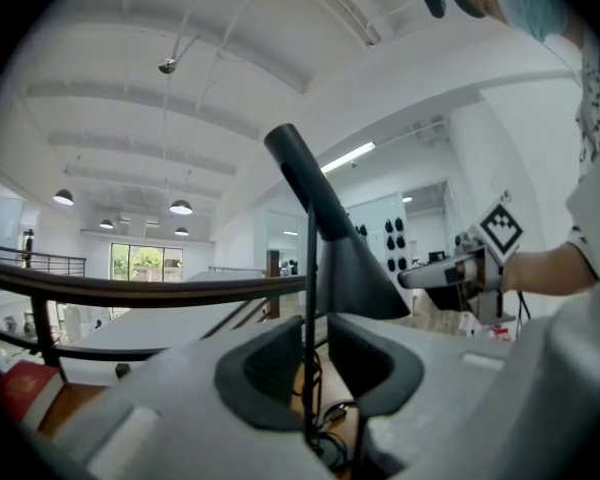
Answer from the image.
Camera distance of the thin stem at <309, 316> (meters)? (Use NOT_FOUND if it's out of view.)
0.16
